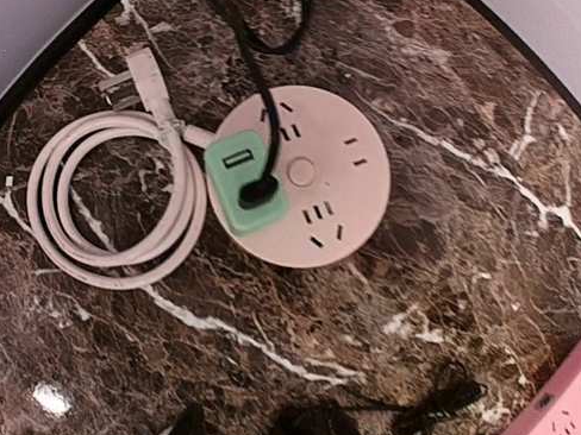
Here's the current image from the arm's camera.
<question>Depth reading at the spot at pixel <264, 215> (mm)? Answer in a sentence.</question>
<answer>Measured from the camera, the spot at pixel <264, 215> is 167 millimetres away.</answer>
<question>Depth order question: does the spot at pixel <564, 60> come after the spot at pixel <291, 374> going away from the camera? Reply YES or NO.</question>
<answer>YES.</answer>
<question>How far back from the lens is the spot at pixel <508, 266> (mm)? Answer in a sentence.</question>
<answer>The picture puts the spot at pixel <508, 266> at a depth of 263 millimetres.</answer>
